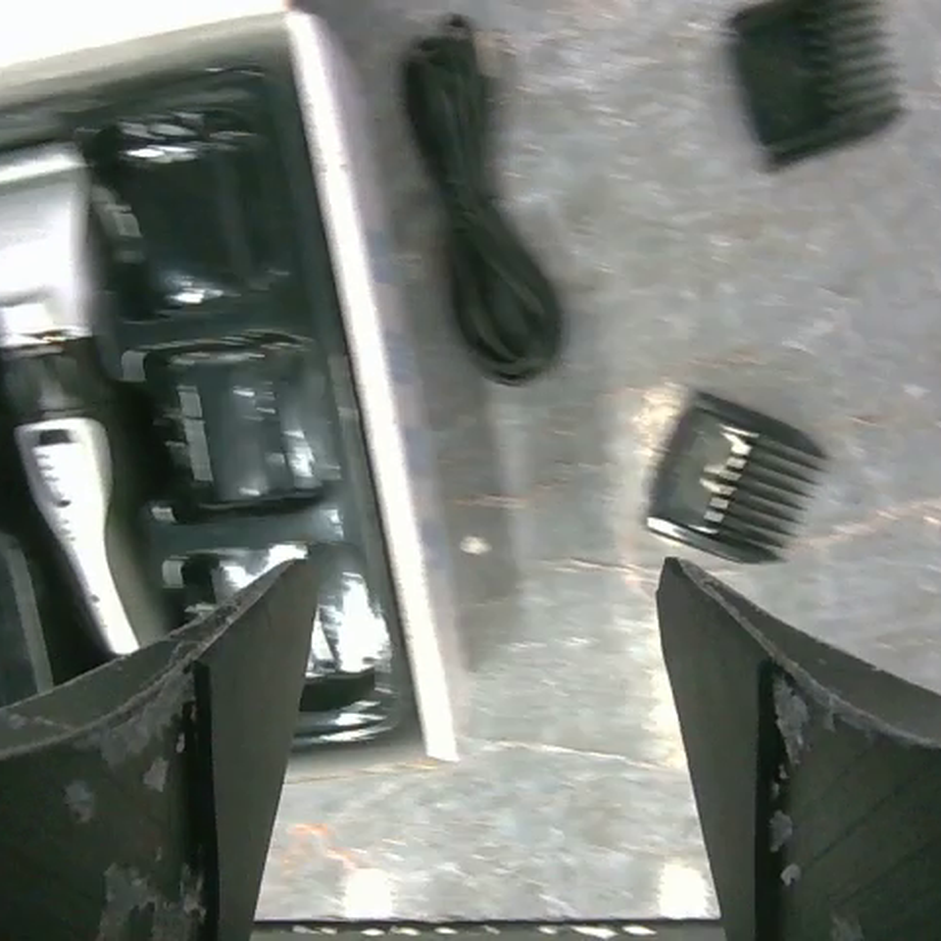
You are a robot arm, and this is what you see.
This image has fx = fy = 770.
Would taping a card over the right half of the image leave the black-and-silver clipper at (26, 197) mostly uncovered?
yes
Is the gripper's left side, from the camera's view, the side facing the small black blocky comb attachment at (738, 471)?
no
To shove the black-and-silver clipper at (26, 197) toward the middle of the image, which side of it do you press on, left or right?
left
